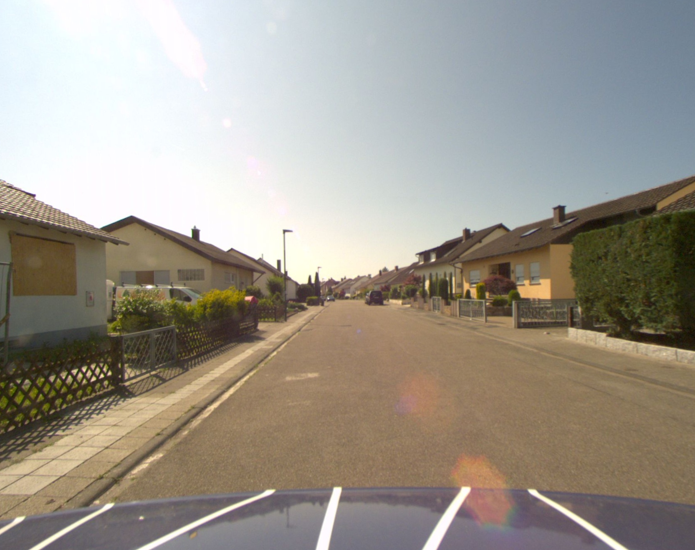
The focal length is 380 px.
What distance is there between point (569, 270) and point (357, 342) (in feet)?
21.3

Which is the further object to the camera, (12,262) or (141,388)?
(12,262)

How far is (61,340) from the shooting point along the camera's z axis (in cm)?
1107

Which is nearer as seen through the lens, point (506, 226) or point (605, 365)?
point (605, 365)

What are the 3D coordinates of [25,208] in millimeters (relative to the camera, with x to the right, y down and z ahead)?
(-9817, -1984, 11448)

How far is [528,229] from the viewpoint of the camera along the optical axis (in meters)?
30.7

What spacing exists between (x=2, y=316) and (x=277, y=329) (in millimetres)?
12159

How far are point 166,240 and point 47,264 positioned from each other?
14.2m

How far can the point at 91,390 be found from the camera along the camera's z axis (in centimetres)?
637

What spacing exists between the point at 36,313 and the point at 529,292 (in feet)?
81.4

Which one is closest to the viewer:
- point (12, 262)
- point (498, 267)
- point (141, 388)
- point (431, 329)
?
point (141, 388)

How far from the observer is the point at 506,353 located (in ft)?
32.1

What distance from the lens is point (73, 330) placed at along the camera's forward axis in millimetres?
11601

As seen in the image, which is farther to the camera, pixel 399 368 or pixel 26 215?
pixel 26 215

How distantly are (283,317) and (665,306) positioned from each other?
18897mm

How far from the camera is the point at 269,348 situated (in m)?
11.7

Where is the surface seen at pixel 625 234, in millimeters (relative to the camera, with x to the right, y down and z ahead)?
(6384, -898, 8997)

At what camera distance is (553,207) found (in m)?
27.0

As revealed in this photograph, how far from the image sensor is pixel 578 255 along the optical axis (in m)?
10.7

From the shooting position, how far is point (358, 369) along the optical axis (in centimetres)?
805

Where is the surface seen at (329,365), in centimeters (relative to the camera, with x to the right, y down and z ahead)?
(-41, 207, 846)

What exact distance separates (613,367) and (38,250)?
47.7 ft

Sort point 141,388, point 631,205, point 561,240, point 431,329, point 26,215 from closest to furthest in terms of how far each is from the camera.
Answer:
point 141,388 < point 26,215 < point 431,329 < point 631,205 < point 561,240
